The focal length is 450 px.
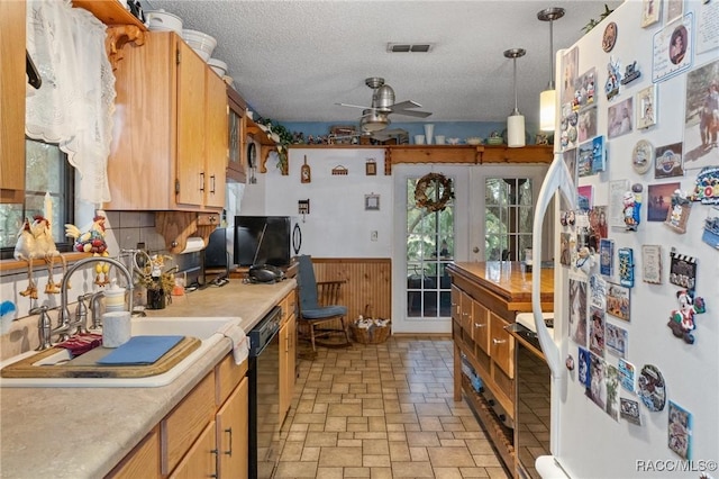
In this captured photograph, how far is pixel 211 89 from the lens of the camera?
2467 mm

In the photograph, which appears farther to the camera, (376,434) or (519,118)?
(519,118)

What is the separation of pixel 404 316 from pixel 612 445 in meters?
4.29

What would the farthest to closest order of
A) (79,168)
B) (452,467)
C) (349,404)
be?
(349,404), (452,467), (79,168)

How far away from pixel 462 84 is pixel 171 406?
354 cm

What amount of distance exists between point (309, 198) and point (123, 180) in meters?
3.28

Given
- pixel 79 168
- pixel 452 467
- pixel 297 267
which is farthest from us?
pixel 297 267

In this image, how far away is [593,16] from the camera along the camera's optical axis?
261cm

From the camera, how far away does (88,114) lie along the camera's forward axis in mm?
1731

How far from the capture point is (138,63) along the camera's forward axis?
79.0 inches

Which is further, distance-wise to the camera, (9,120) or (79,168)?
(79,168)

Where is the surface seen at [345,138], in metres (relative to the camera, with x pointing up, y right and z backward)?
(1.16, -0.16, -5.20)

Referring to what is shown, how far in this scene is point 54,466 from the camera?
753mm

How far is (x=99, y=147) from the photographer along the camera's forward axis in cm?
183

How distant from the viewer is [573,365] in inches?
47.8

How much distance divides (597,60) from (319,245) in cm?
436

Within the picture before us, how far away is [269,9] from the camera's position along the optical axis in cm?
249

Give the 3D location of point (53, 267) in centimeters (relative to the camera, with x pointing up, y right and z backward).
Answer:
(-10, -107, -157)

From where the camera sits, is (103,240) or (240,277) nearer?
(103,240)

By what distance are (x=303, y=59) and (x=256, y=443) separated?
2.55 m

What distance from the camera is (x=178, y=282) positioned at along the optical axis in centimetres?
242

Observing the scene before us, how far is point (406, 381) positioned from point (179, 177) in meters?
2.49

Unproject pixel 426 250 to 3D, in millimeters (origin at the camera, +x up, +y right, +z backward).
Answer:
(-126, 788, -5297)
